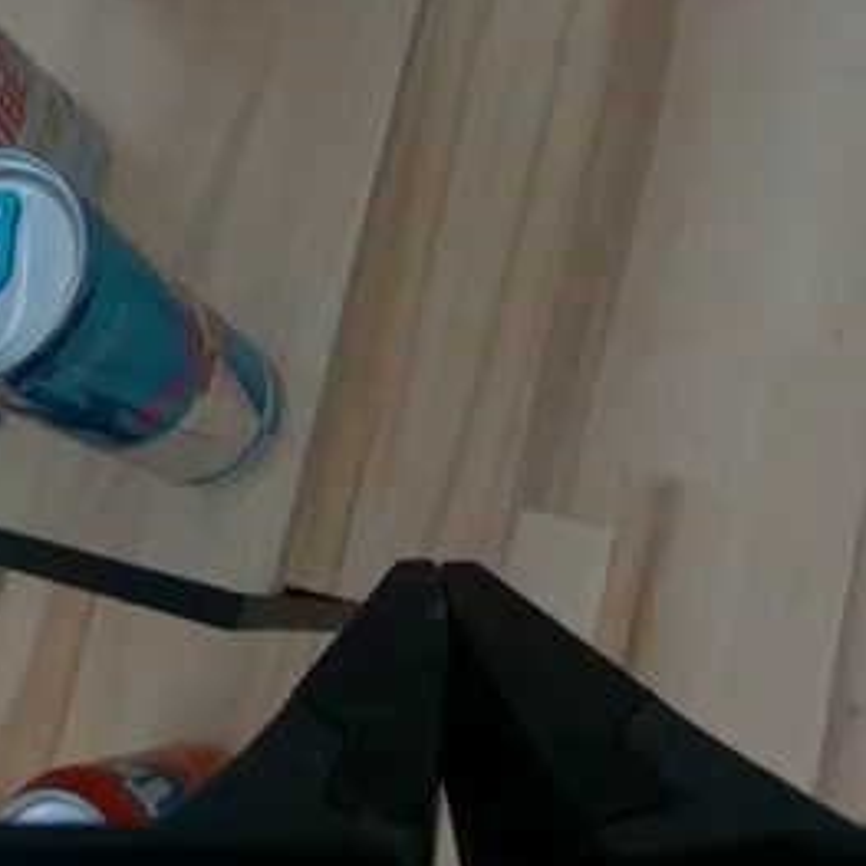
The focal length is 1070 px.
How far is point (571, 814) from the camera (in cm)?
6.1
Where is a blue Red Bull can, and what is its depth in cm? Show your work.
Position in the image: (24, 304)
Opposite edges: (24, 413), (134, 249)
Span in the image = √((134 − 24)² + (413 − 249)²) = 197 px
True span ≈ 4.3 cm
Distance = focal length × true span ÷ span in the image = 1070 × 4.3 ÷ 197 = 23.4 cm
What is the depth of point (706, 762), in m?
0.065
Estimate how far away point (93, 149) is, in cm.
36.6
